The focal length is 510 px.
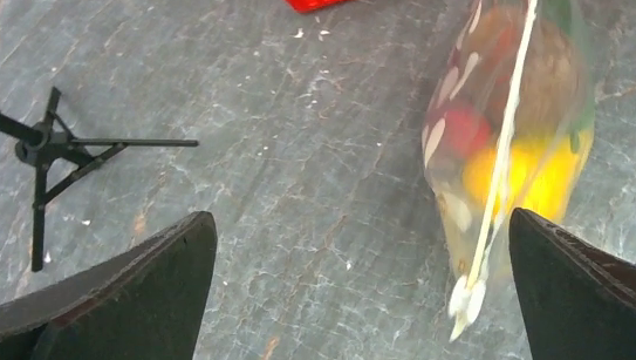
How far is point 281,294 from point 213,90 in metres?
0.207

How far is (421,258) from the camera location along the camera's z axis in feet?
1.288

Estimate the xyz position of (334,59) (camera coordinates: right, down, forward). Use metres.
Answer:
(0.016, -0.112, 0.467)

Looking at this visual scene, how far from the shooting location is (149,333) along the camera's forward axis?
10.8cm

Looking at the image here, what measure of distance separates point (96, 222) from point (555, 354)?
45.9cm

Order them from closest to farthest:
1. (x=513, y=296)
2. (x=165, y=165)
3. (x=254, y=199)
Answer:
1. (x=513, y=296)
2. (x=254, y=199)
3. (x=165, y=165)

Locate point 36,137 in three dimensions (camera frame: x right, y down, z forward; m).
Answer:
(-0.229, -0.035, 0.437)

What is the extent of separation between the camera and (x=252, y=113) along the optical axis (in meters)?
0.475

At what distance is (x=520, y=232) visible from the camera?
5.29 inches

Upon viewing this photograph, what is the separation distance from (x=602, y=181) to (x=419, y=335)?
18.3 cm

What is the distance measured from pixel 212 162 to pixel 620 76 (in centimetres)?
35.7

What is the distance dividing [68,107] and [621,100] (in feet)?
1.717

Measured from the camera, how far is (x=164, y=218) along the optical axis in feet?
1.543

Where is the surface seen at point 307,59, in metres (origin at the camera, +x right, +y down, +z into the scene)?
(-0.009, -0.114, 0.475)

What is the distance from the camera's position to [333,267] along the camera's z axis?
16.20 inches

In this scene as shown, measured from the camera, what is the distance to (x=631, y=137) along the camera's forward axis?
370 millimetres

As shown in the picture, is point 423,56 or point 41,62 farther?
point 41,62

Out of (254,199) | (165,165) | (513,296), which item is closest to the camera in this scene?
(513,296)

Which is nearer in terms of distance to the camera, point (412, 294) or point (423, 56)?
point (412, 294)

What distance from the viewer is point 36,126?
17.53 inches

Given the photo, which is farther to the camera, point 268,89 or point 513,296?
point 268,89

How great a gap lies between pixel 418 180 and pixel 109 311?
0.341m

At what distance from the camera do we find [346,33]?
1.544 ft
